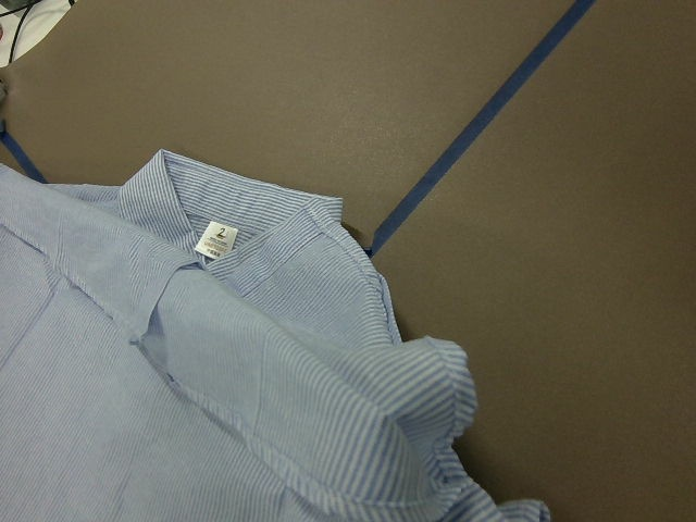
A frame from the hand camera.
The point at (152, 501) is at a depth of 28.9 cm.
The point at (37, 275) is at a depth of 38.3 cm.
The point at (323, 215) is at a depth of 31.4 cm.
